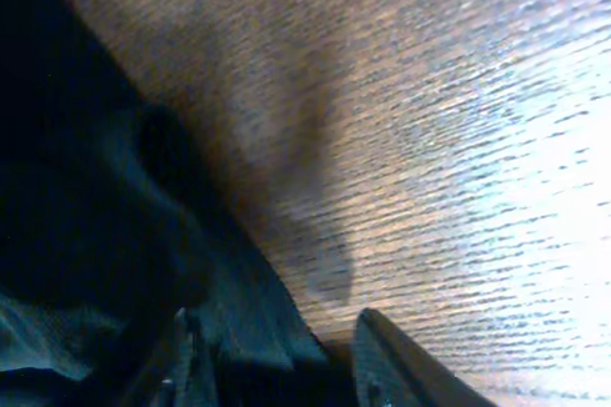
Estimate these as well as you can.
Relative to the gripper's fingertips, the long black fabric garment @ (56,227) is positioned 0.056 m to the left, 0.016 m up and 0.018 m forward.
